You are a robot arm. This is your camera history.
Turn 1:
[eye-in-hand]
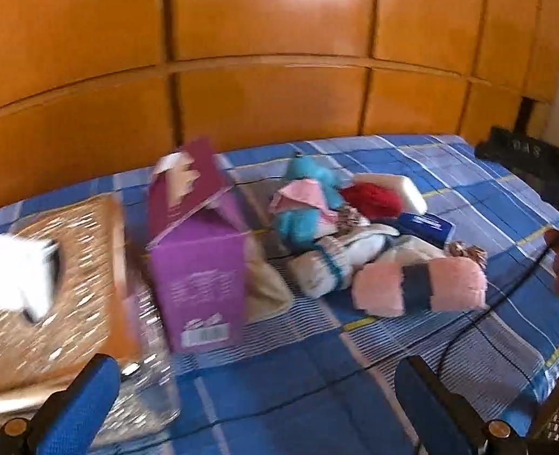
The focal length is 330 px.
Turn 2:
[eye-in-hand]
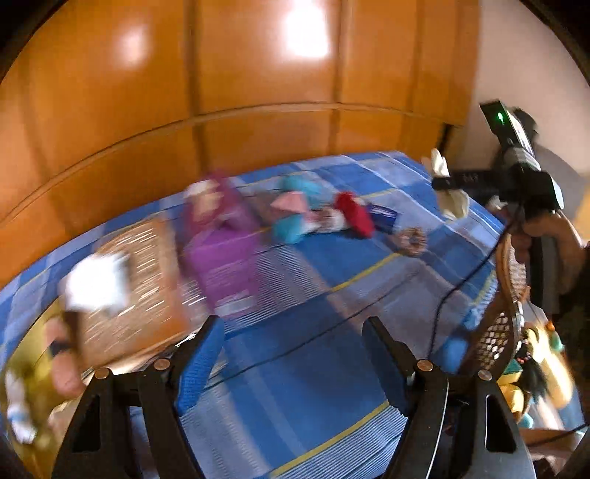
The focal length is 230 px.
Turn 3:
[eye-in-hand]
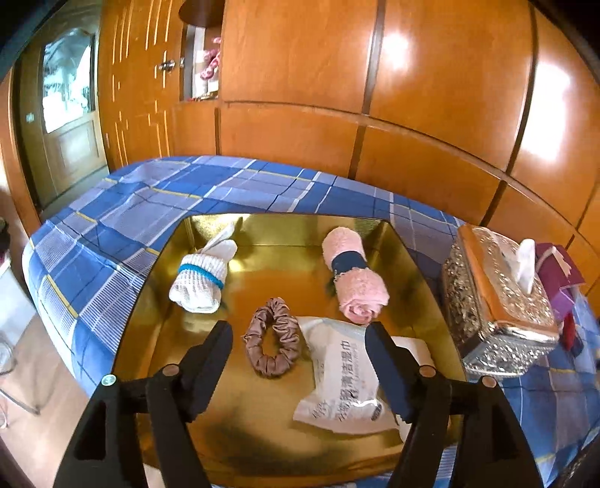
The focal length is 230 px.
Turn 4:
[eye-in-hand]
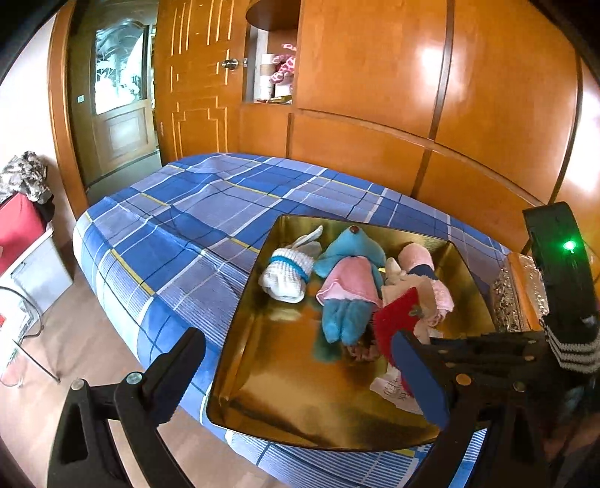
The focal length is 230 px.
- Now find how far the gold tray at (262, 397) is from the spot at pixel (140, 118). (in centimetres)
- 365.2 centimeters
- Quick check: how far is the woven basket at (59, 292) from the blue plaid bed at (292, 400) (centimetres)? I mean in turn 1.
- 18.2 centimeters
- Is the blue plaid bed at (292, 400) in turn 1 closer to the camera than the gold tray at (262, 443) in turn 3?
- no
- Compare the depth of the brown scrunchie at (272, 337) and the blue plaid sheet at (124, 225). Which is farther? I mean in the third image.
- the blue plaid sheet
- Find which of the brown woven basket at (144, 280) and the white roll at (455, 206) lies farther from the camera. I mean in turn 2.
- the white roll
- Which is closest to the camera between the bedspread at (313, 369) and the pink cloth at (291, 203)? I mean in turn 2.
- the bedspread
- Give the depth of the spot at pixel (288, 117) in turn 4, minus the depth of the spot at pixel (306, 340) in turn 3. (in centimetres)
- 39.0 centimeters
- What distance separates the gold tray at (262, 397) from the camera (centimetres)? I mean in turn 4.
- 18.5 centimeters
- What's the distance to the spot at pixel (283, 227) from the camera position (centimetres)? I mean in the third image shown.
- 29.8 centimeters
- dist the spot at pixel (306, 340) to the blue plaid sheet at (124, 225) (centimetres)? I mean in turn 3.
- 37.3 centimeters
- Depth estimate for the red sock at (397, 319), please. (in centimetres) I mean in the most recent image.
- 17.3 centimeters
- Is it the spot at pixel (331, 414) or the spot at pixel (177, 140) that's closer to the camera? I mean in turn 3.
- the spot at pixel (331, 414)
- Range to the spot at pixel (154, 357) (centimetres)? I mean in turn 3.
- 17.9 centimeters
